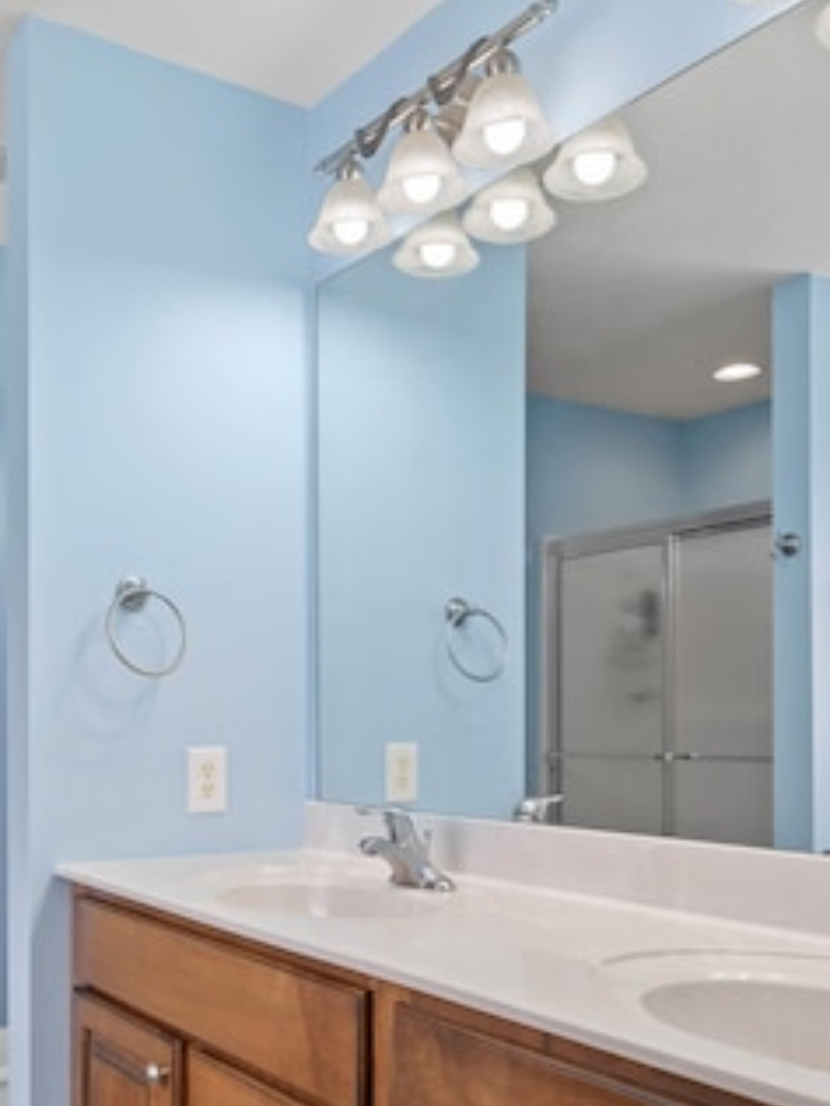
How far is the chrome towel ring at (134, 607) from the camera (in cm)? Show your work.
Edge pixels: (142, 578), (142, 678)
Real size ≈ 19.2 cm
Size in the image = 678 − 578 = 100 px
Focal length ≈ 1100 px
Distance = focal length × real size ÷ size in the image = 1100 × 19.2 ÷ 100 = 211.2 cm
